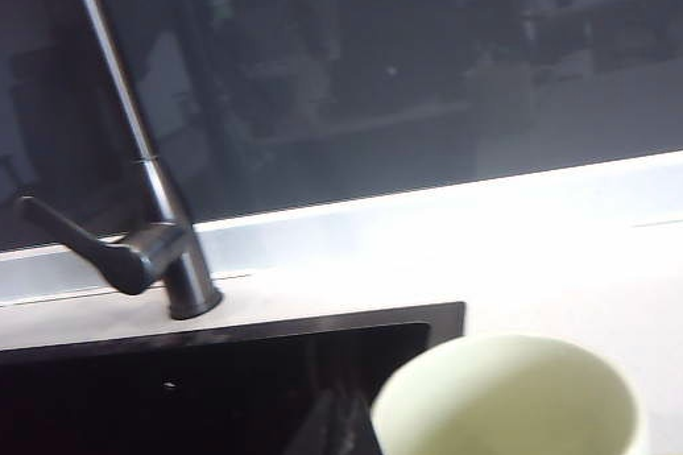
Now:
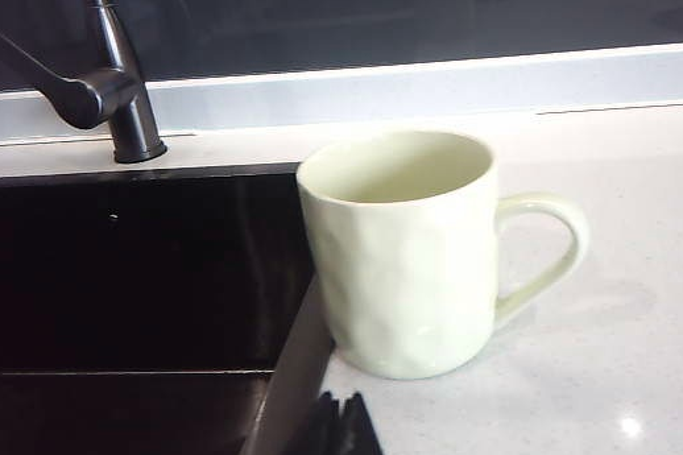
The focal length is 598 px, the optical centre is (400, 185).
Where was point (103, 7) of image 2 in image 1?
[147, 160]
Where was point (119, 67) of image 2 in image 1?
[168, 221]
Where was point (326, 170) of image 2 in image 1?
[403, 406]
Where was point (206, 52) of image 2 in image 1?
[258, 186]
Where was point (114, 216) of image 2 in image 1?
[169, 385]
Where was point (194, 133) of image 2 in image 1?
[250, 273]
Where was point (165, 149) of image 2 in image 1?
[220, 298]
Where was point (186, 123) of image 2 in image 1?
[241, 262]
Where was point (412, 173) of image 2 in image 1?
[514, 390]
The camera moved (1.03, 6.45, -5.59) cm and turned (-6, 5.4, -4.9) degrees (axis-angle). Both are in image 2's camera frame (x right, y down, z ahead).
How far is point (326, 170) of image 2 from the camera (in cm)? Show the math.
In image 1: (403, 406)
Lens distortion: small
Without the rotation = (403, 406) rotated by (6, -5.4, 4.9) degrees = (332, 335)
Parallax in y = 335 - 170 = 165 px
Pixels from centre = 335 - 185 = 150 px
Depth = (focal length * move down - pixels from centre * move ahead) / parallax = (598 * 6.45 - 150 * (-5.59)) / 165 = (3857.1 - (-838.5)) / 165 = 4695.6 / 165 = 28.5 cm
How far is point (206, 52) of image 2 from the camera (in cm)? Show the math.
In image 1: (258, 186)
Lens distortion: small
Without the rotation = (258, 186) rotated by (6, -5.4, 4.9) degrees = (199, 107)
Parallax in y = 107 - 52 = 55 px
Pixels from centre = 107 - 185 = -78 px
Depth = (focal length * move down - pixels from centre * move ahead) / parallax = (598 * 6.45 - (-78) * (-5.59)) / 55 = (3857.1 - 436.02) / 55 = 3421.08 / 55 = 62.2 cm
